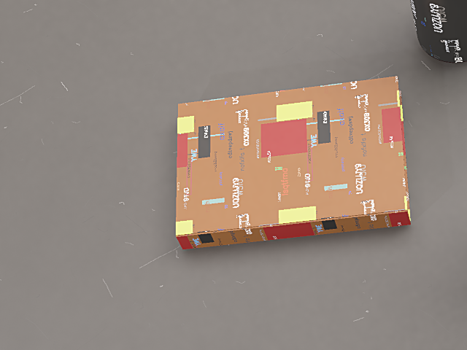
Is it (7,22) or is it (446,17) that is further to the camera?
(7,22)

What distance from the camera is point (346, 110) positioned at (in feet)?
3.916

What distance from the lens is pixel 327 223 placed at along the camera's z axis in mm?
1153

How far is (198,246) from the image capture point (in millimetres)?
1184

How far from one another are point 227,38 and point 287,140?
13.6 cm

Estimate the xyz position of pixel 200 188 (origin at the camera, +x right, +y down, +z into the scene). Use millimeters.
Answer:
(-26, 10, 1186)

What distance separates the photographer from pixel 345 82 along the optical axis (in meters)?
1.207

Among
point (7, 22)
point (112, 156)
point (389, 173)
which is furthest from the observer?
point (7, 22)

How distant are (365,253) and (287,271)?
0.061 meters

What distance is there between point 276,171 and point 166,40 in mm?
185

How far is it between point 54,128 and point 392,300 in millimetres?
332

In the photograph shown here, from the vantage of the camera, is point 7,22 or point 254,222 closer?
point 254,222

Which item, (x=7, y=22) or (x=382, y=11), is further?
(x=7, y=22)

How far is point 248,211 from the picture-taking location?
1.166 meters

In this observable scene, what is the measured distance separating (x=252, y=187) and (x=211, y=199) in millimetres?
32

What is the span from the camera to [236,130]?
1.207m

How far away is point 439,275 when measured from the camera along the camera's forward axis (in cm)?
112.8

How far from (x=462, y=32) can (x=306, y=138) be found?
14.5 centimetres

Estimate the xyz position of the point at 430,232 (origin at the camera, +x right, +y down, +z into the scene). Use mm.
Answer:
(148, 44, 1148)

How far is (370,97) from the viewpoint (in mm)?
1195

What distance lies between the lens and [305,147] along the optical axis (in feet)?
3.886

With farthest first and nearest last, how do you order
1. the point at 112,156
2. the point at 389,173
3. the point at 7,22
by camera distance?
the point at 7,22
the point at 112,156
the point at 389,173

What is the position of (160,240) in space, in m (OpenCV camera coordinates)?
(-0.057, 0.051, 1.196)
